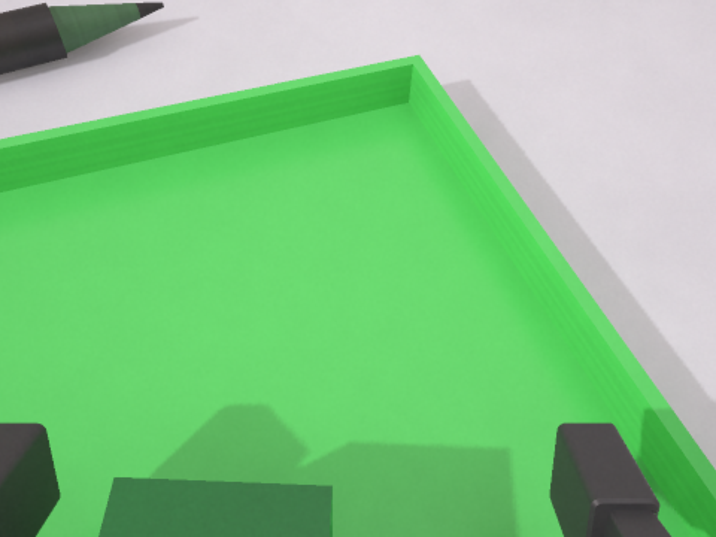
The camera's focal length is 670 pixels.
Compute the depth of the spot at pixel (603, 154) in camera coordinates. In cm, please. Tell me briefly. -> It's roughly 19.9 centimetres from the lens.
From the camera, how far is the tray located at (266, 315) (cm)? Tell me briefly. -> About 15.7 centimetres.
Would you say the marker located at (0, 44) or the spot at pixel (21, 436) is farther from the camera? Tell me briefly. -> The marker located at (0, 44) is more distant.
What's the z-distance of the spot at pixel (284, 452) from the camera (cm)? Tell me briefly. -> The depth is 13.7 centimetres.
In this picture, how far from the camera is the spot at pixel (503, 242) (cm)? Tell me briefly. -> Maybe 17.1 centimetres.
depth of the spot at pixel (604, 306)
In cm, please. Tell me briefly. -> The depth is 16.5 centimetres.
